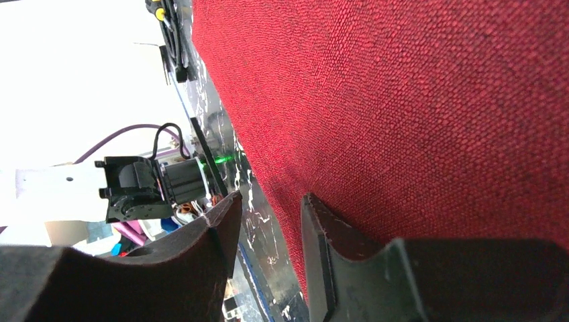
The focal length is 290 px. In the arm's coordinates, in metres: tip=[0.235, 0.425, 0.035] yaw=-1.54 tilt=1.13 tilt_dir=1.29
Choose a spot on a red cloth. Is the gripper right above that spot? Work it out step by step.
Red cloth: at (396, 97)
Spot straight below the gripper: (295, 190)
Error right in the picture ~ 0.052 m
Error up in the picture ~ 0.069 m
Picture right, in the arm's axes = (cos(yaw), sin(yaw)) = (cos(-1.54), sin(-1.54)) = (0.031, -1.000)
Picture up, in the arm's axes = (-sin(yaw), cos(yaw)) = (1.000, 0.031)
Move = error right * picture right + error up * picture up = 0.052 * (0.031, -1.000) + 0.069 * (1.000, 0.031) = (0.071, -0.050) m
Goal = tip + move = (0.235, 0.425) + (0.071, -0.050) = (0.306, 0.375) m
Length of the move = sqrt(0.071**2 + (-0.050)**2) = 0.087 m
Lined up (within 0.02 m)? 0.087 >= 0.02, so no
